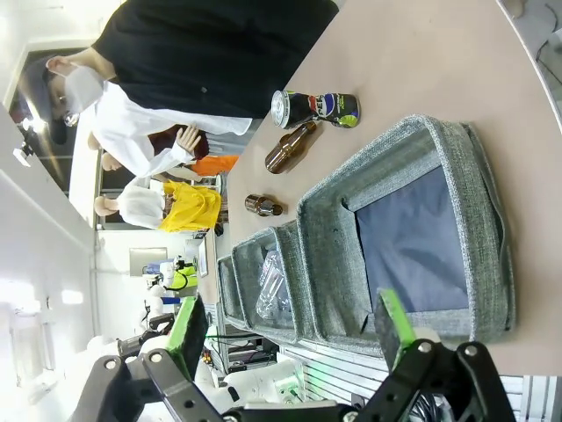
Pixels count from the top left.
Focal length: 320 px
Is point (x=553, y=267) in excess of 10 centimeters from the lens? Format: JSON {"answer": true}
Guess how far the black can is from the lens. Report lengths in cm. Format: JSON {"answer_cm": 45.4}
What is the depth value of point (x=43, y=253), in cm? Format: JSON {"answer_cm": 282.7}
